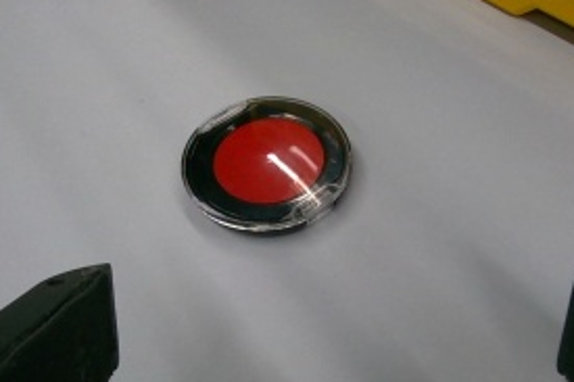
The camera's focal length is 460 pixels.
How much is the width of the red disc? [cm] Answer: About 4 cm across.
Tell me how far into the scene the red disc sits, measured from the camera. [cm] Answer: Somewhere near 17 cm.
